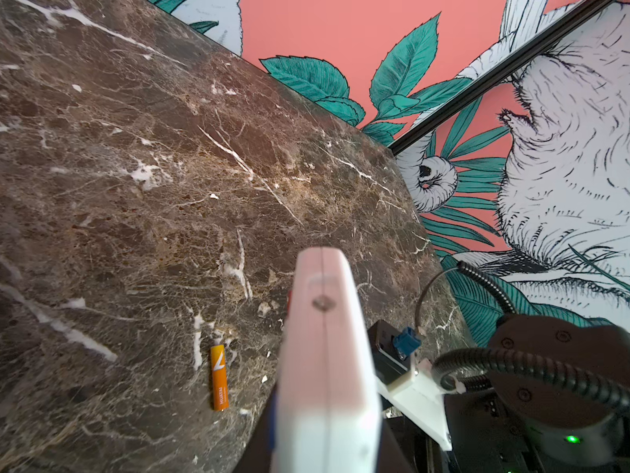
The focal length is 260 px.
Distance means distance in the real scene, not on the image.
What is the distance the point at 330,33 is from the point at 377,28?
10.2cm

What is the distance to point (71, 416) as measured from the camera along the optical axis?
0.511 feet

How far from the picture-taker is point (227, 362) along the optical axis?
0.229m

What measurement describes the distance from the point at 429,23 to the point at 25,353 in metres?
0.727

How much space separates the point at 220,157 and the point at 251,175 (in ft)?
0.138

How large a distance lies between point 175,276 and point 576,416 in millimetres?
264

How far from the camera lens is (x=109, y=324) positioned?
183mm

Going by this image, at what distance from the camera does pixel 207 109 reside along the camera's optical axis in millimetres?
327

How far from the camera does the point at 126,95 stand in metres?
0.256

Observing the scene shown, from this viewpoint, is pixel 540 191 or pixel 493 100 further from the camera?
pixel 493 100

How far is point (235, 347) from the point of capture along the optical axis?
0.238 m

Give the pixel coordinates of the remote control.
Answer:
(325,369)

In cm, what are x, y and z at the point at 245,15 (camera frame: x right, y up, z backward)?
(-11.0, 32.9, -41.3)

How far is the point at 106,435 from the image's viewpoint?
163 mm

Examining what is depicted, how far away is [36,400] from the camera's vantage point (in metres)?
0.149

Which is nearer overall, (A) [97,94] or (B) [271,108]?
(A) [97,94]

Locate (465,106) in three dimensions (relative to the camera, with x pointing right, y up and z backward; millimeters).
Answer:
(445, 360, -765)

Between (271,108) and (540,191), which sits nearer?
(271,108)
